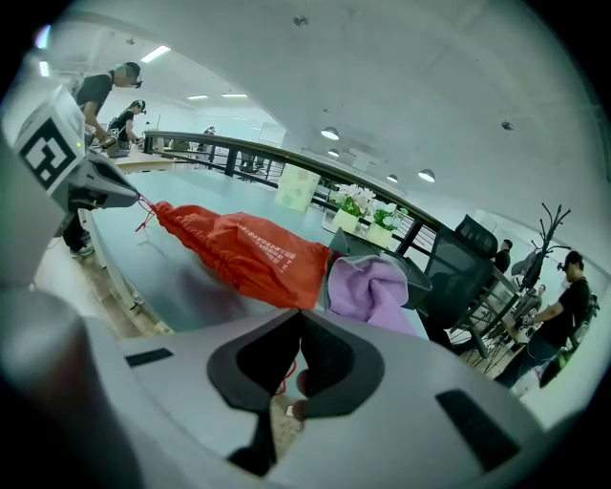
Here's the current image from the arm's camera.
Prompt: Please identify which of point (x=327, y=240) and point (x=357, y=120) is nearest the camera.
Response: point (x=327, y=240)

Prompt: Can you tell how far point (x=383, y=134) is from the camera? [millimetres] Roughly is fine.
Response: 3537 millimetres

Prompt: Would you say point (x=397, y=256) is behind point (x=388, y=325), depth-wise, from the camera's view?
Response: yes

